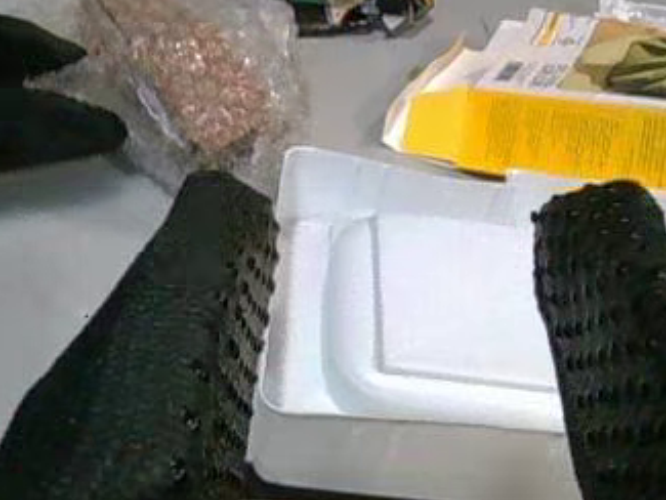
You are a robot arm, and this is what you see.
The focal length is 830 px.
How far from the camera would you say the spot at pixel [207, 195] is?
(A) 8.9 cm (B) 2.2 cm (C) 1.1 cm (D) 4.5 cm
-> A
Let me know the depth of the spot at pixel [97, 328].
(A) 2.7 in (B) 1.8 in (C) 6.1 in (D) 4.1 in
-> A
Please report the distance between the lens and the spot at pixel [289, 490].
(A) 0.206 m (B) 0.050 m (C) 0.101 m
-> A
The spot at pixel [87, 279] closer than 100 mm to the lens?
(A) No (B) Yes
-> A
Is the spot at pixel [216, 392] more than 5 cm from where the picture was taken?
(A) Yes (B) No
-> A
